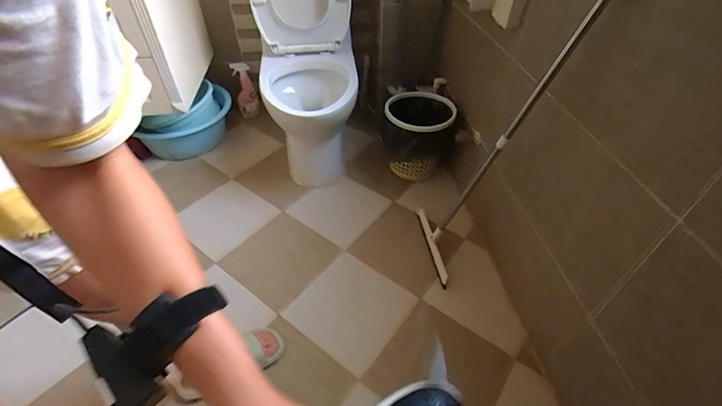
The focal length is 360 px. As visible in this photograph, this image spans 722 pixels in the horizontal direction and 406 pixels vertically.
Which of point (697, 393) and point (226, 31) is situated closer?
point (697, 393)

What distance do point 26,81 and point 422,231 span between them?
3.536ft

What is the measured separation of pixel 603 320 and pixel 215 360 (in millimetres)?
811

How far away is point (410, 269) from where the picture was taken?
1.140 metres

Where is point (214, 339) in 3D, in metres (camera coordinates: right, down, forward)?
(-0.105, 0.098, 0.258)

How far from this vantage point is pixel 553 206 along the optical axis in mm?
996

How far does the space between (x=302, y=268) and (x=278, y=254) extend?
4.15 inches

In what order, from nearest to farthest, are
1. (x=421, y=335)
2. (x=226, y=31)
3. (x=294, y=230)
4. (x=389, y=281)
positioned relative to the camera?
1. (x=421, y=335)
2. (x=389, y=281)
3. (x=294, y=230)
4. (x=226, y=31)

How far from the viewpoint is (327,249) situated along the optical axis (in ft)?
3.902

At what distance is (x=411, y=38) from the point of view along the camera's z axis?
1406 millimetres

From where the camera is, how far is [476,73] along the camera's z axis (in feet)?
3.779

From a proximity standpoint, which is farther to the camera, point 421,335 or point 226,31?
point 226,31

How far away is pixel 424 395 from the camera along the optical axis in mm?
409

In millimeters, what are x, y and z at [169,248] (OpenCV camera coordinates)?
(-145, 35, 276)

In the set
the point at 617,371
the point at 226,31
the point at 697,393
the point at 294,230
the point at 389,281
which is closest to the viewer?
the point at 697,393

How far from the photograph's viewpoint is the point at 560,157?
0.907m

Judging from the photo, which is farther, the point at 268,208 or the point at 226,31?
the point at 226,31

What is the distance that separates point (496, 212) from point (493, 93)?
0.372 m

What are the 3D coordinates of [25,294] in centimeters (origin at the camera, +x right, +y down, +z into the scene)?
(-39.4, 10.8, 42.8)

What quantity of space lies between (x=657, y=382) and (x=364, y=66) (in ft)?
4.874

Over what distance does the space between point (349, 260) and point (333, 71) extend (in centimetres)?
69.6

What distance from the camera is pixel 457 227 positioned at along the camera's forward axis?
124.9cm

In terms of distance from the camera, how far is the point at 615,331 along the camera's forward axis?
2.425ft
